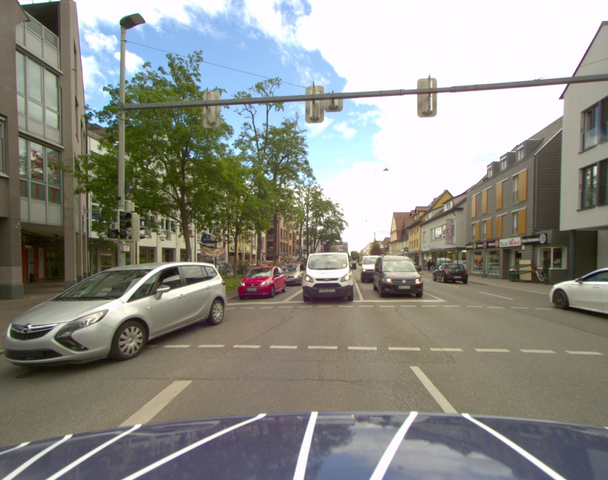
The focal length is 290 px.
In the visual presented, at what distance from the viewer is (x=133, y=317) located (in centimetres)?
508

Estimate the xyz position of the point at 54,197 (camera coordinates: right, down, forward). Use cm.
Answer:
(-1184, -192, 1472)

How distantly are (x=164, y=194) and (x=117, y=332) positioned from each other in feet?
31.8

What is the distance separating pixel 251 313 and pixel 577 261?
19.3 m

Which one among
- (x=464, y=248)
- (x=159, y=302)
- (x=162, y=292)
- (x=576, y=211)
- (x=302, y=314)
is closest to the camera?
(x=159, y=302)

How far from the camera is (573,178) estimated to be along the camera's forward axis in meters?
16.8

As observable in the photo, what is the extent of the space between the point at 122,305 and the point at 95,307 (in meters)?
0.46

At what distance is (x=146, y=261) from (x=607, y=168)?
36.7 m

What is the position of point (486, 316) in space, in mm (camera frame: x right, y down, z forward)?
(5488, 2304, 8448)

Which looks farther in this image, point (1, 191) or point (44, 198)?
point (44, 198)

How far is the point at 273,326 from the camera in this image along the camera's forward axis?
25.2 feet

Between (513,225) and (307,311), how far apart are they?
69.4ft

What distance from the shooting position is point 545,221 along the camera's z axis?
19.9 metres

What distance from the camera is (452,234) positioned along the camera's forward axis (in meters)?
35.8

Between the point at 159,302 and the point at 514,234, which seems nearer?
the point at 159,302

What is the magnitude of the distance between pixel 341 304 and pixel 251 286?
4235mm

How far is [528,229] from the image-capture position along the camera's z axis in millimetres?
20716

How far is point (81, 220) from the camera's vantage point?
64.0 feet

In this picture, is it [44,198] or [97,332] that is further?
[44,198]

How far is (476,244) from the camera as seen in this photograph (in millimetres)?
29435

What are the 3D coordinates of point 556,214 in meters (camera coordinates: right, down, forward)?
(17.49, -1.69, 19.84)

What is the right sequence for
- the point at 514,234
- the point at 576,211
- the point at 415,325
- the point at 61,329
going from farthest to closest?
the point at 514,234 > the point at 576,211 > the point at 415,325 > the point at 61,329

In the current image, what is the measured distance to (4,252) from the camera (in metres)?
12.2
